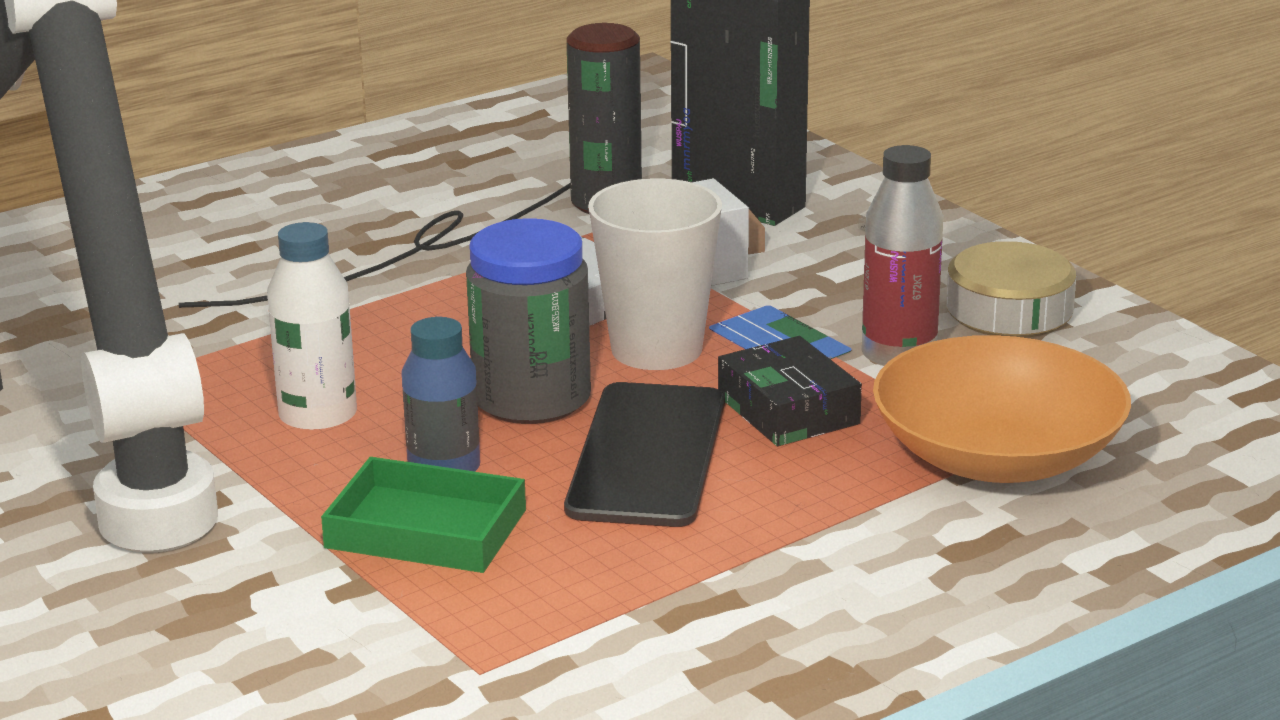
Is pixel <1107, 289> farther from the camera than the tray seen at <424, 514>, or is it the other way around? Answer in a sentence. Pixel <1107, 289> is further.
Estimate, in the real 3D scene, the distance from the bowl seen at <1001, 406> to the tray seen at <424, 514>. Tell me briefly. Straight line: 0.37 m.
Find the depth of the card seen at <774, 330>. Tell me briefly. 1.60 m from the camera.
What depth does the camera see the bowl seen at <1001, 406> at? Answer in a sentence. It's roughly 1.49 m from the lens.
